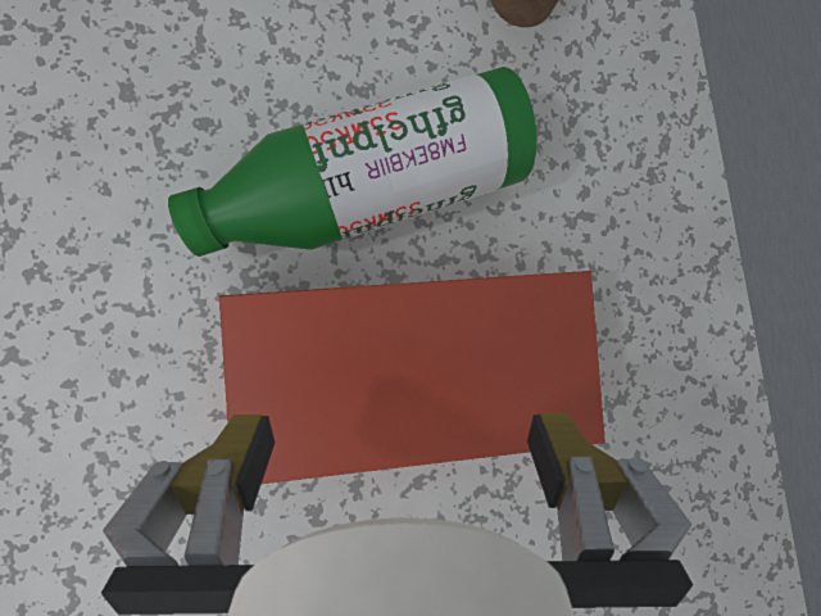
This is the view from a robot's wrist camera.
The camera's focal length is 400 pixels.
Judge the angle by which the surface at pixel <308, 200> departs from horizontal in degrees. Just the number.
28
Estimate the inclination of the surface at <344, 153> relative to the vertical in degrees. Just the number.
89
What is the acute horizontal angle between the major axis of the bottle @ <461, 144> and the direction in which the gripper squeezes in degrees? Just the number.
19
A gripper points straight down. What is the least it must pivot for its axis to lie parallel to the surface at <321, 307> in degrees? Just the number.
90
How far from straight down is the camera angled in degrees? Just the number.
6
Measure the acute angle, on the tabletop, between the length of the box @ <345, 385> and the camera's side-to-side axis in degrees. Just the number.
4
